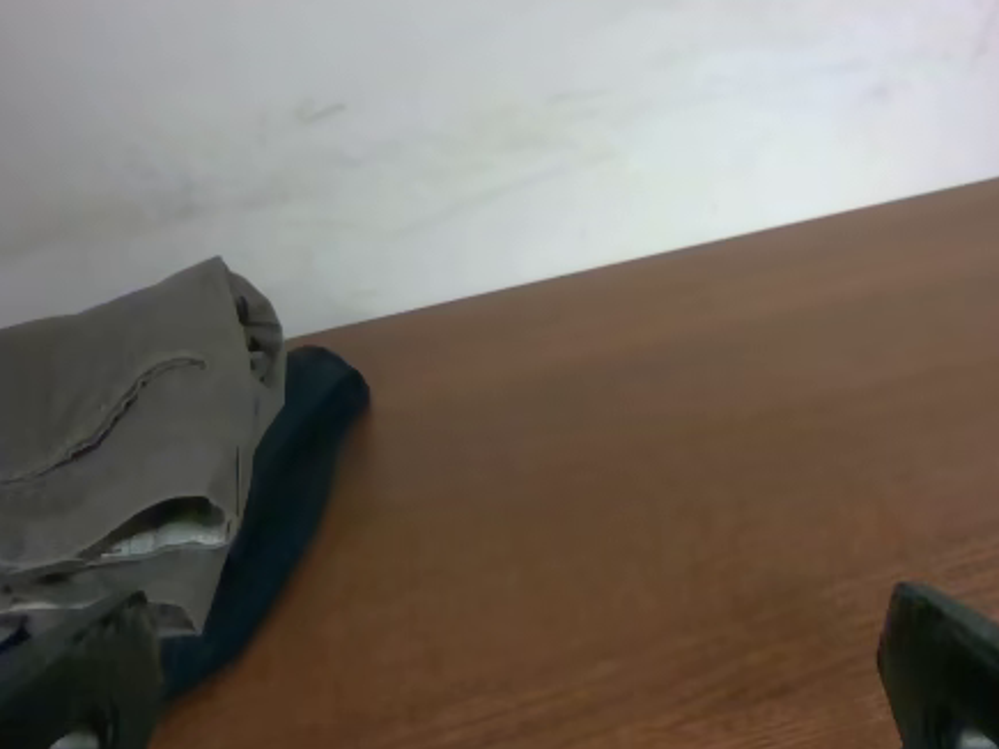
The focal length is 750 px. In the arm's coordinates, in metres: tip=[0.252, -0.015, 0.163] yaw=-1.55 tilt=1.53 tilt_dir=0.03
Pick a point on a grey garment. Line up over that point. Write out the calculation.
Grey garment: at (42, 465)
Going straight down, the gripper lands: below the picture
Gap right in the picture ~ -0.252 m
Gap up in the picture ~ 0.219 m
Picture right, in the arm's axes = (cos(yaw), sin(yaw)) = (cos(-1.55), sin(-1.55)) = (0.021, -1.000)
Picture up, in the arm's axes = (-sin(yaw), cos(yaw)) = (1.000, 0.021)
Move = gap right * picture right + gap up * picture up = -0.252 * (0.021, -1.000) + 0.219 * (1.000, 0.021) = (0.214, 0.257) m
Goal = tip + move = (0.252, -0.015) + (0.214, 0.257) = (0.466, 0.242) m
Distance to move = sqrt(0.214**2 + 0.257**2) = 0.334 m
Already lined up (within 0.02 m)? 0.334 >= 0.02, so no
